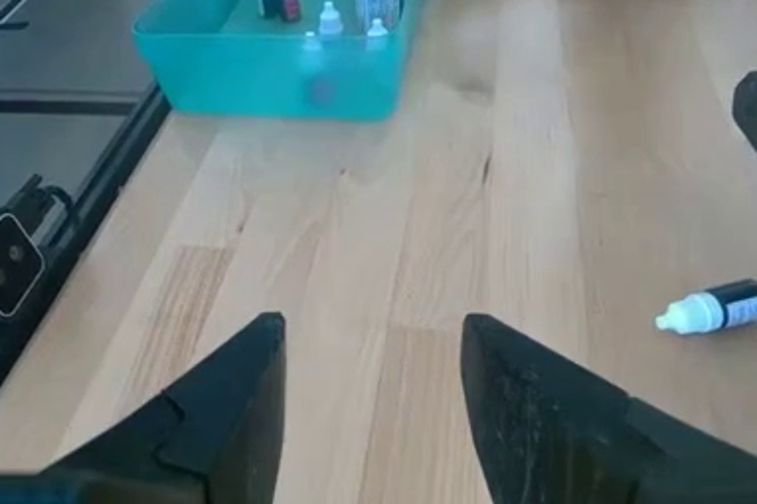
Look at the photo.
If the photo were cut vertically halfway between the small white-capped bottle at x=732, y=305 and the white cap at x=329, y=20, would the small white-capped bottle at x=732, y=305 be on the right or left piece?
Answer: right
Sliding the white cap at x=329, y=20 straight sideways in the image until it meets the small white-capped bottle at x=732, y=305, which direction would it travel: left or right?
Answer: right
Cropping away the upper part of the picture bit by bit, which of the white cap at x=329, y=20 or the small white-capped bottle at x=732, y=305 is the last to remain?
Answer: the small white-capped bottle
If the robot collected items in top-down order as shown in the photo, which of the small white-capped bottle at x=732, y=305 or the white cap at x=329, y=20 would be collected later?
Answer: the small white-capped bottle
